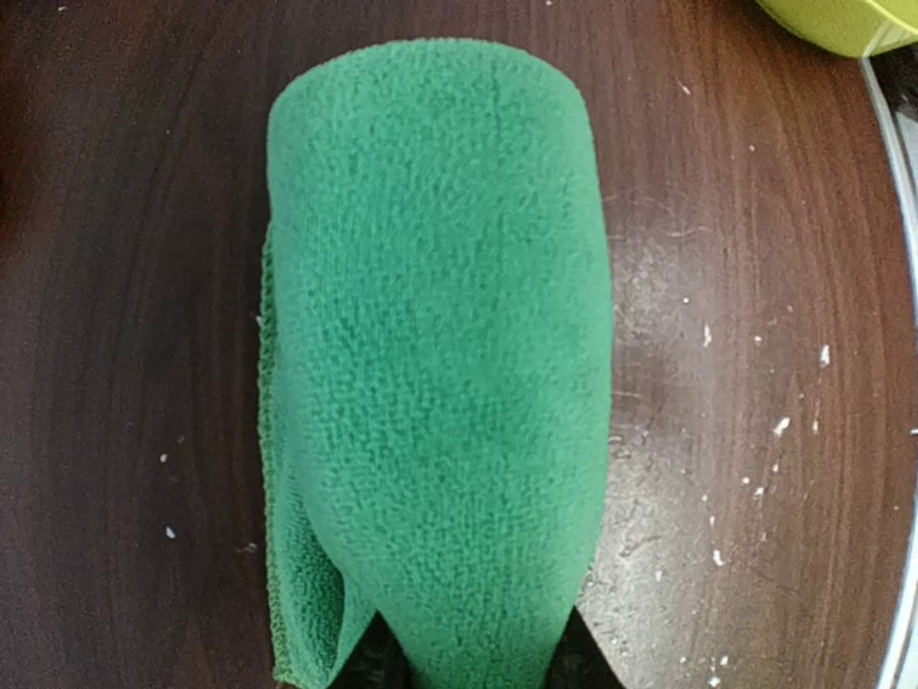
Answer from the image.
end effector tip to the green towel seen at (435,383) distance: 5.8cm
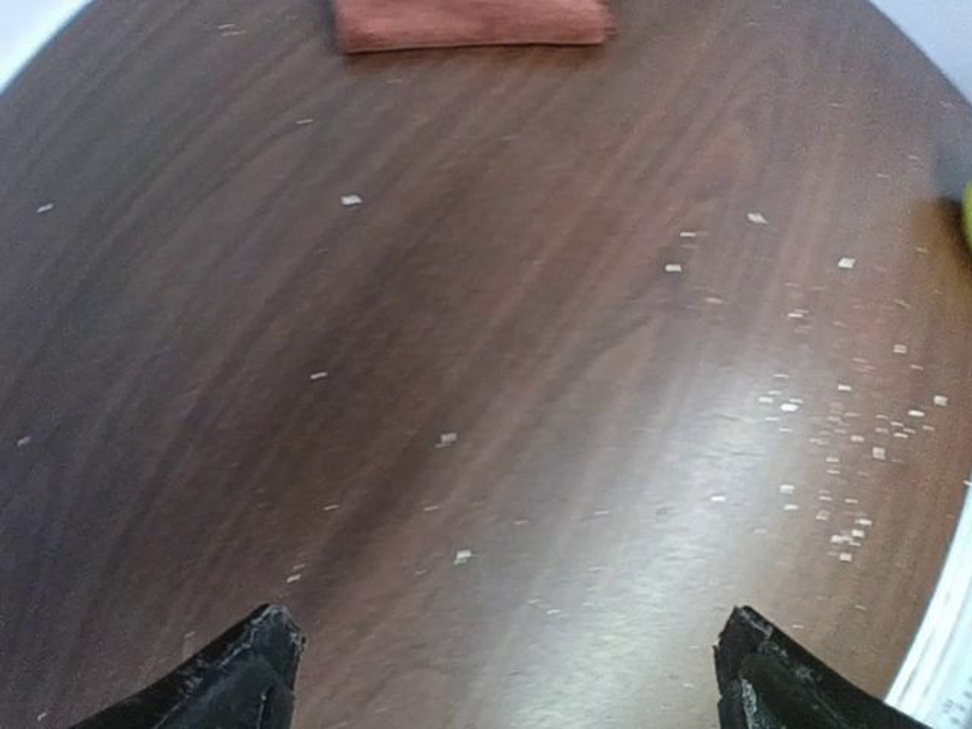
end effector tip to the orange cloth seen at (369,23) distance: 26.9cm
